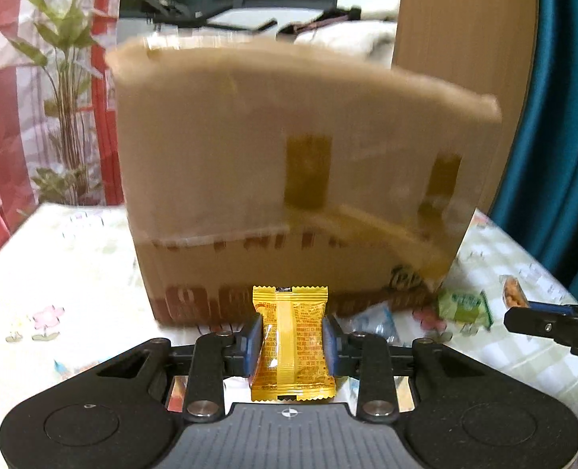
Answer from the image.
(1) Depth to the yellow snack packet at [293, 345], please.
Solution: 12.6 cm
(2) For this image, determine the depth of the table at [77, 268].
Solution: 29.8 cm
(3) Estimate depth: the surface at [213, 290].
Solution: 22.7 cm
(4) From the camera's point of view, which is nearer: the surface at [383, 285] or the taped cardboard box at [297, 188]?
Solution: the taped cardboard box at [297, 188]
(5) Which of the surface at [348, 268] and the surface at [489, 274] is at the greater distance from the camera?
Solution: the surface at [489, 274]
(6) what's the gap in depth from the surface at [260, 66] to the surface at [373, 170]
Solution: 4.7 cm
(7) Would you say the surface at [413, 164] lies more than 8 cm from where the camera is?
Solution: yes
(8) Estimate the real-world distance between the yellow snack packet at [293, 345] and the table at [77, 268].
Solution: 31.4 cm
